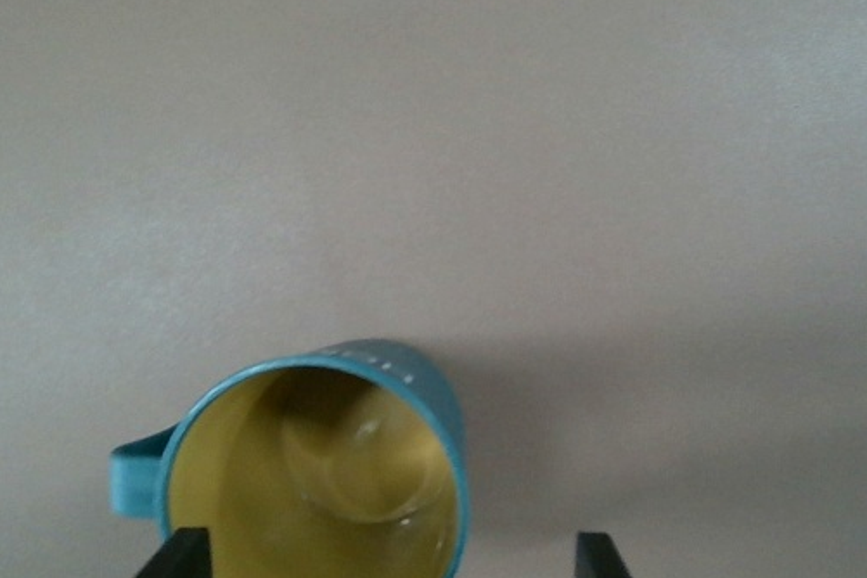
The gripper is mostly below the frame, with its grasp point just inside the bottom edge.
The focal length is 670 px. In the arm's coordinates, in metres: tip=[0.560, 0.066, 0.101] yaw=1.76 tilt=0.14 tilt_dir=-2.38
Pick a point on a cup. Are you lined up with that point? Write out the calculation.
Cup: pixel (319, 464)
Spot straight below the gripper: (434, 456)
Gap right in the picture ≈ -0.047 m
Gap up in the picture ≈ -0.003 m
Picture right, in the arm's axes = (cos(yaw), sin(yaw)) = (cos(1.76), sin(1.76)) = (-0.188, 0.982)
Picture up, in the arm's axes = (-sin(yaw), cos(yaw)) = (-0.982, -0.188)
Move = gap right · picture right + gap up · picture up = -0.047 · (-0.188, 0.982) + (-0.003) · (-0.982, -0.188) = (0.012, -0.046) m
Goal = tip + move = (0.560, 0.066) + (0.012, -0.046) = (0.572, 0.020) m
Length of the move = √(0.012² + (-0.046)²) = 0.048 m
Lined up (within 0.02 m)? 0.048 ≥ 0.02, so no
